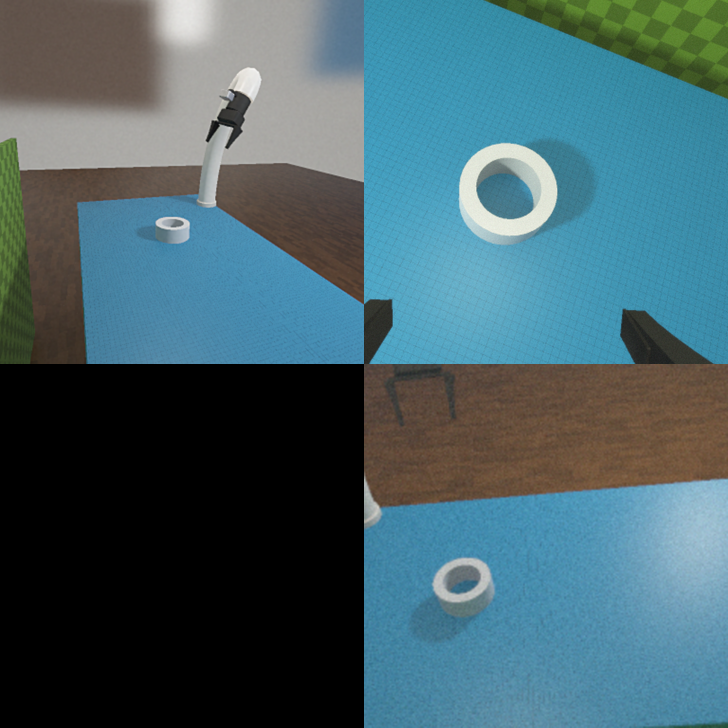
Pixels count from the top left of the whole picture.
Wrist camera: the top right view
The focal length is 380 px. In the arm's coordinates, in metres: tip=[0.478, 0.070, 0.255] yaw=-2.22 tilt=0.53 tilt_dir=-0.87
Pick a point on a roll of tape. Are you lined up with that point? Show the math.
Roll of tape: pixel (517, 167)
Going straight down, the gripper lands at: (471, 327)
Offset right in the picture ≈ 0.041 m
Offset up in the picture ≈ 0.189 m
Picture right, in the arm's axes = (cos(yaw), sin(yaw)) = (cos(-2.22), sin(-2.22)) = (-0.605, -0.797)
Picture up, in the arm's axes = (-sin(yaw), cos(yaw)) = (0.797, -0.605)
Move = offset right · picture right + offset up · picture up = 0.041 · (-0.605, -0.797) + 0.189 · (0.797, -0.605) = (0.126, -0.147) m
Target = tip + move = (0.478, 0.070) + (0.126, -0.147) = (0.604, -0.077) m
Length of the move = √(0.126² + (-0.147)²) = 0.194 m
Lined up (within 0.02 m)? 0.194 ≥ 0.02, so no
